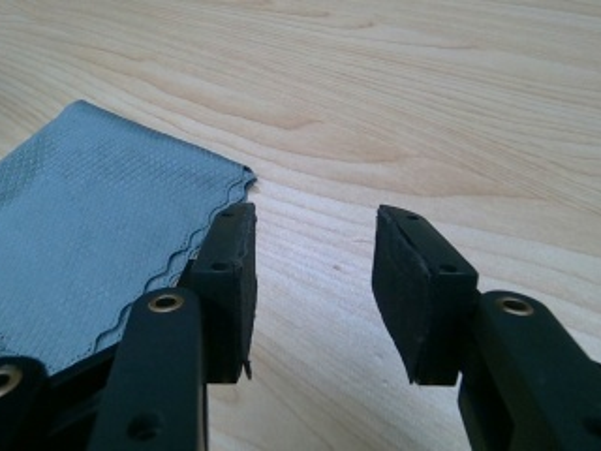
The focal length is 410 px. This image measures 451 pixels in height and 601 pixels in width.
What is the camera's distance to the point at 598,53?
8.95 inches

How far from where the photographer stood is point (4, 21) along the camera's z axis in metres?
0.315

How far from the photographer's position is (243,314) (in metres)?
0.077

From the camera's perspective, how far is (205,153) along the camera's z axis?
193 millimetres

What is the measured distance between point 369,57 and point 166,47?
5.31 inches

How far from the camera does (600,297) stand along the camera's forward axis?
0.487ft

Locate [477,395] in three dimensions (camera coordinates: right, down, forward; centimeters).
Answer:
(2.9, 2.7, 6.7)

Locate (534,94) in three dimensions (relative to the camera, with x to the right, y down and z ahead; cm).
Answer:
(11.9, -6.7, 21.2)

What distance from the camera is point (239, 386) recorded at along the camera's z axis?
140 millimetres

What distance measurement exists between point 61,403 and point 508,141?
20.1 cm

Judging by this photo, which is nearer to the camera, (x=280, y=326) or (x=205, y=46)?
(x=280, y=326)

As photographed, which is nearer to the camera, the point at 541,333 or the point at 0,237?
the point at 541,333

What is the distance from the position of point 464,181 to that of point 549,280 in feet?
0.175

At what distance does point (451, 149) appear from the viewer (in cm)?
19.5

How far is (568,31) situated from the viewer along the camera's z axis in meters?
0.242

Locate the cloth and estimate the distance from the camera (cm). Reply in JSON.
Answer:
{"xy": [64, 226], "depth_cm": 18.3}

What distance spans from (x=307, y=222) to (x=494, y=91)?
0.415 feet
